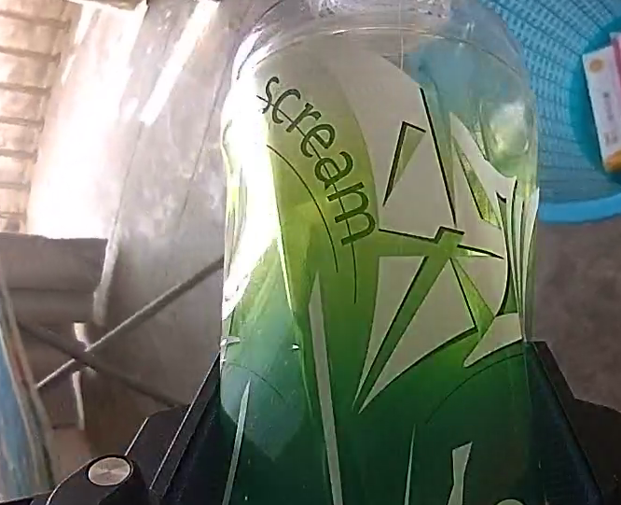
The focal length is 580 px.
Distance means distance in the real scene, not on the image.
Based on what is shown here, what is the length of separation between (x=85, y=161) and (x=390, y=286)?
1821 millimetres

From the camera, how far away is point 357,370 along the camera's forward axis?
0.291 ft

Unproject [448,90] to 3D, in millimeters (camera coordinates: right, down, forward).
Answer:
(25, -30, 100)

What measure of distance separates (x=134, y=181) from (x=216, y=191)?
429mm

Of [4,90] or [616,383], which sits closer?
[616,383]

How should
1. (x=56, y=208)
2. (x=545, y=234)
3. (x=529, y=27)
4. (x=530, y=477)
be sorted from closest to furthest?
(x=530, y=477) → (x=529, y=27) → (x=545, y=234) → (x=56, y=208)

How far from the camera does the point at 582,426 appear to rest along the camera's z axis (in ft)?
0.27

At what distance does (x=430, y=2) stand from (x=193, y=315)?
100.5 centimetres

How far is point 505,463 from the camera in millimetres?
86

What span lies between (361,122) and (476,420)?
54 mm

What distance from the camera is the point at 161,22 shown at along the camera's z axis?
4.317 feet

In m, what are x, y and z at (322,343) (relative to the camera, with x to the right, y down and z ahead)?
(0.002, 0.014, 0.091)

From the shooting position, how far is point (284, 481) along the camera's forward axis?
87mm

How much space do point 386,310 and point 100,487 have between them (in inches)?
2.08

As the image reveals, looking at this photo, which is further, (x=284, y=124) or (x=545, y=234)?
(x=545, y=234)

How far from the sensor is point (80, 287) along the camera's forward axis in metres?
1.50

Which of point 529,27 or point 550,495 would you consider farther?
point 529,27

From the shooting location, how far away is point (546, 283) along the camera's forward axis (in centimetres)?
51.2

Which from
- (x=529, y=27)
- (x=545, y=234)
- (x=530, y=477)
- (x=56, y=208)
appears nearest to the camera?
(x=530, y=477)

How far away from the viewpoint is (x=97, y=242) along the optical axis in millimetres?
1476

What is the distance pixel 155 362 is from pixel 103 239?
17.73 inches

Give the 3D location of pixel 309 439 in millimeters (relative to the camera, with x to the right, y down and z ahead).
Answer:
(-1, 29, 88)

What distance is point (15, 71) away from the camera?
6.959 feet
